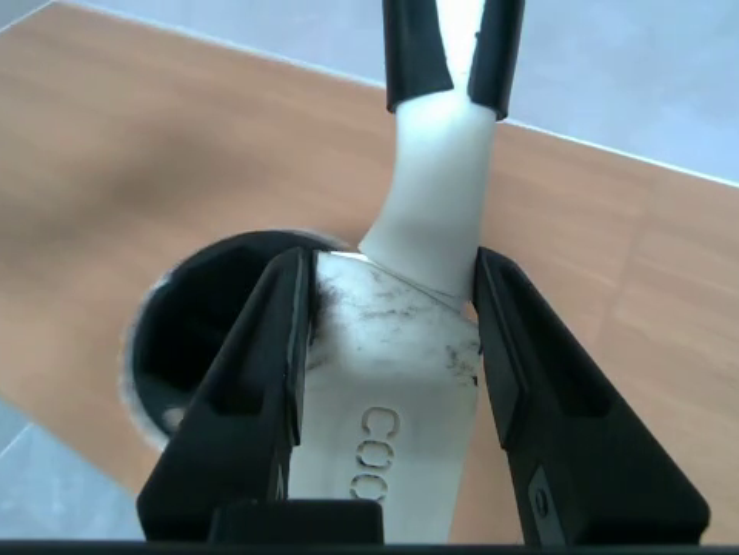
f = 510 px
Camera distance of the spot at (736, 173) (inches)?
22.6 inches
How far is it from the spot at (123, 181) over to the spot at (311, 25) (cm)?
34.5 centimeters
